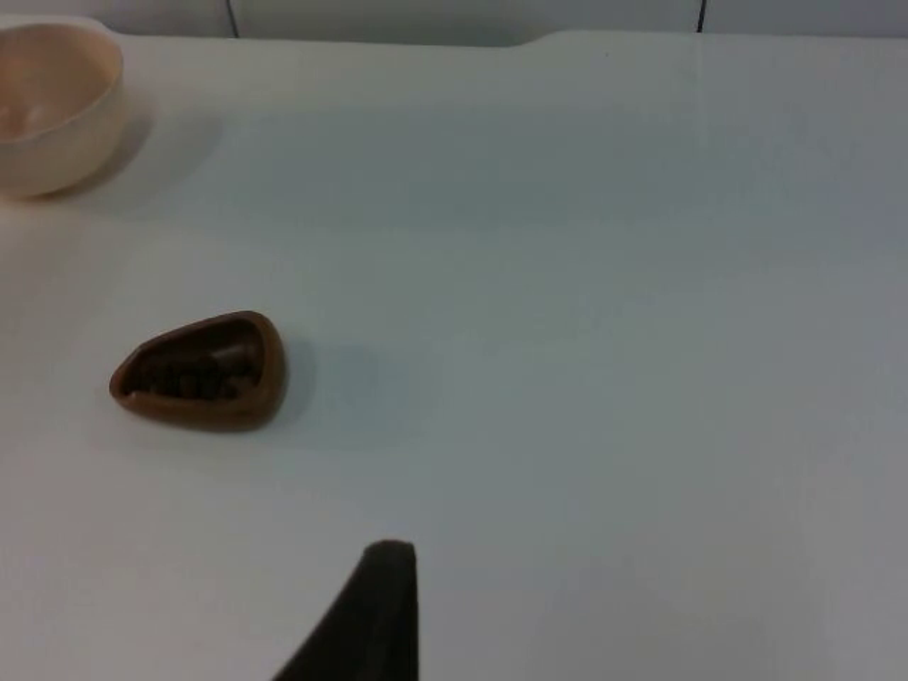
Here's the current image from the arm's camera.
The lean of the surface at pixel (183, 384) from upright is 76°.
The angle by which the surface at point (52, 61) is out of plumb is 14°.
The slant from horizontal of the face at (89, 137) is 75°.
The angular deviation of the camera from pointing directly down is 41°.
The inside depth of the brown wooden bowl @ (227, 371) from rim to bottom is 2 cm.
